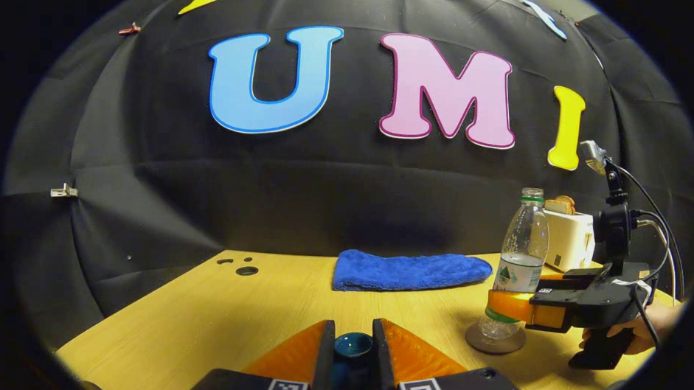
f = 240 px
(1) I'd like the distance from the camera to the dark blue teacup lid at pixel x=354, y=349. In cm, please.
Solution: 10.3 cm from the camera.
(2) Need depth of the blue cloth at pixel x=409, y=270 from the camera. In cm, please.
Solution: Its depth is about 46.9 cm.
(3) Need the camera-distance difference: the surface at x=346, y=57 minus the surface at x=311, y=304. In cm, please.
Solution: About 8.1 cm.
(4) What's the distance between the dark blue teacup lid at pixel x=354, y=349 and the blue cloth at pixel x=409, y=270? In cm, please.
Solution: Somewhere around 39.8 cm.
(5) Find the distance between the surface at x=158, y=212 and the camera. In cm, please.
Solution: About 50.1 cm.
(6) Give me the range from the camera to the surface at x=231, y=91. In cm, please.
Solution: Estimated at 42.3 cm.
